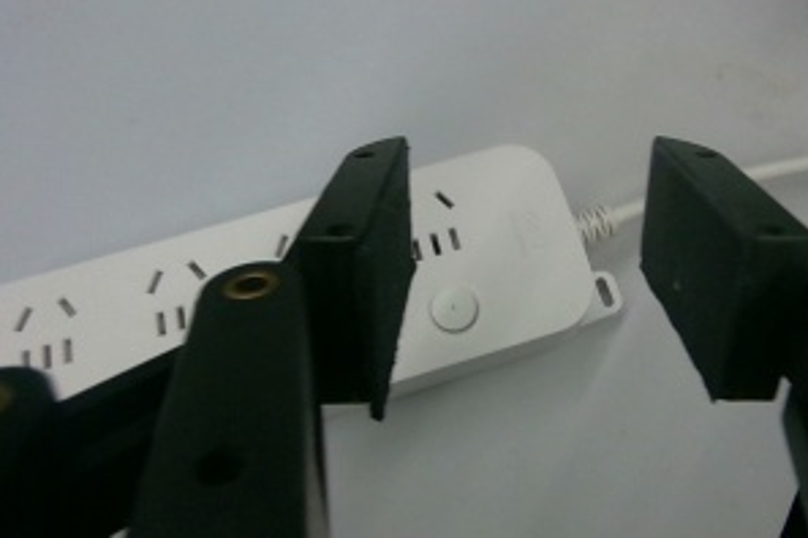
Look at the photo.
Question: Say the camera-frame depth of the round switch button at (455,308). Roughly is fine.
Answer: That's 19 centimeters.

